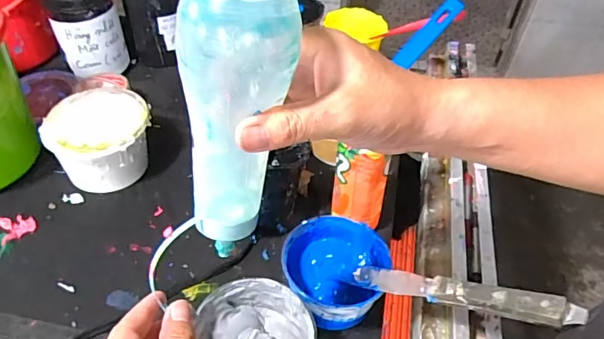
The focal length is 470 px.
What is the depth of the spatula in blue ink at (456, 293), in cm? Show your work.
Endpoints: (354, 277), (587, 317)
Actual span: about 21.8 cm
Span in the image = sqrt((587 - 354)^2 + (317 - 277)^2) = 236 px
Depth = focal length * actual span / span in the image = 470 * 21.8 / 236 = 43.4 cm
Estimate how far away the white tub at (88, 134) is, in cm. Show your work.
Endpoints: (39, 136), (146, 136)
Actual span: about 14.6 cm
Span in the image = 146 - 39 = 107 px
Depth = focal length * actual span / span in the image = 470 * 14.6 / 107 = 64.1 cm
